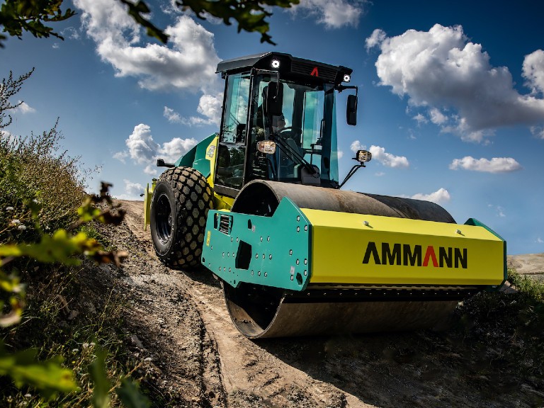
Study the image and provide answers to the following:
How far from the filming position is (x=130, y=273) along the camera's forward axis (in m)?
5.47

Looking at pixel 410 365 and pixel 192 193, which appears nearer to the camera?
pixel 410 365

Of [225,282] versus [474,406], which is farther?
[225,282]

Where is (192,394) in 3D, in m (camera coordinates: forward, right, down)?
(3.34, -0.54, 1.30)

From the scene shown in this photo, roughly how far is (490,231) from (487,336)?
1.40m

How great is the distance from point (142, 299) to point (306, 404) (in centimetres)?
201

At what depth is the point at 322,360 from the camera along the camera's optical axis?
4.24 meters

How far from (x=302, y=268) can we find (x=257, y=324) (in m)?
1.54

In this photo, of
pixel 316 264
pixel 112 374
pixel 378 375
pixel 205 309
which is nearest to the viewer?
pixel 112 374

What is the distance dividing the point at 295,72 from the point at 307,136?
30.4 inches

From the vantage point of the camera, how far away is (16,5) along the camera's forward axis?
1756 millimetres

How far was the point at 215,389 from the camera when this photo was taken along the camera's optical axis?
352 centimetres

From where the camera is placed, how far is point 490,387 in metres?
4.16

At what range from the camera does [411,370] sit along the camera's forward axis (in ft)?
14.1

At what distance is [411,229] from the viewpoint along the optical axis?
3955 mm

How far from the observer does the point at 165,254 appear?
248 inches

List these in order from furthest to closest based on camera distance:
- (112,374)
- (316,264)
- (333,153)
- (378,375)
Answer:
(333,153)
(378,375)
(316,264)
(112,374)

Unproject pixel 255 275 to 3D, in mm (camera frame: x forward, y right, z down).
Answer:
(4183, -142, 612)

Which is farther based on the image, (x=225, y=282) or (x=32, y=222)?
(x=225, y=282)

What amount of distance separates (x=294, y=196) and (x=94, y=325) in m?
1.75

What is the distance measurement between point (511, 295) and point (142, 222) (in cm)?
621

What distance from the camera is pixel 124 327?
3876 mm

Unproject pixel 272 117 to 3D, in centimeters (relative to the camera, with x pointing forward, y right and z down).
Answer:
(564, 1, -101)
